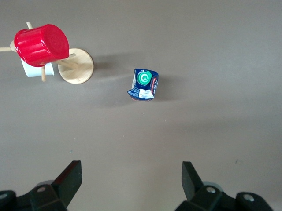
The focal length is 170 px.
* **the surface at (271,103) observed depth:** 61.0 cm
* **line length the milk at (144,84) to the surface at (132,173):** 38.7 cm
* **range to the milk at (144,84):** 41.7 cm
